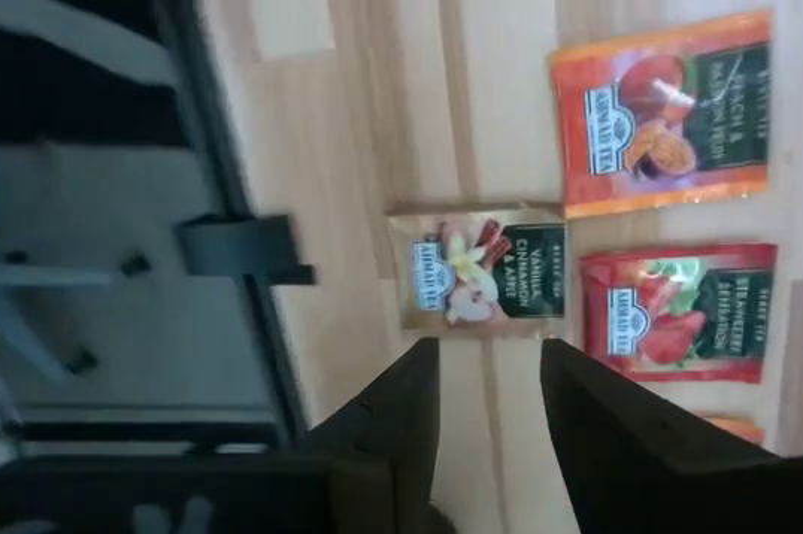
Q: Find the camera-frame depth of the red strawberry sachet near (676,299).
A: around 0.203 metres
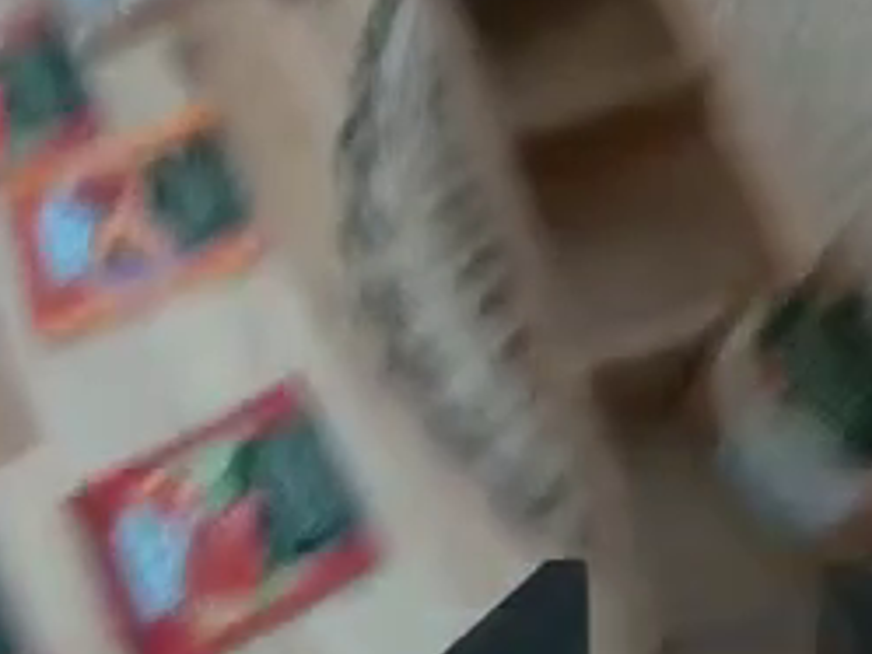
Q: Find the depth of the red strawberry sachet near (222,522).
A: around 0.328 metres
